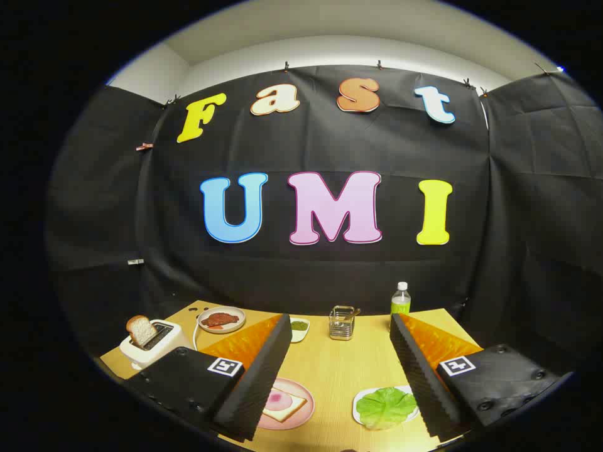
range to the spot at pixel [324, 226] (inches) ... 31.7
point-to-point distance the spot at pixel [324, 226]–the spot at pixel [223, 275] (inches) ... 21.0
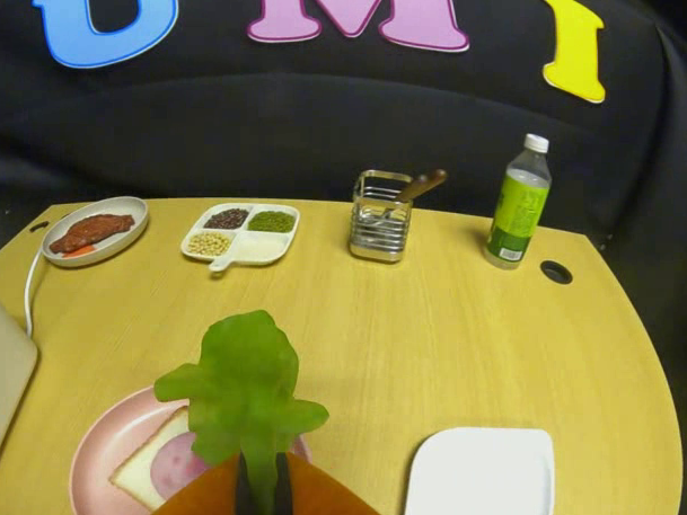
range to the bread slice seen at [146, 469] (inches) ... 8.2
point-to-point distance the bread slice seen at [146, 469]–the pink plate seen at [97, 478] (inches) ... 1.8
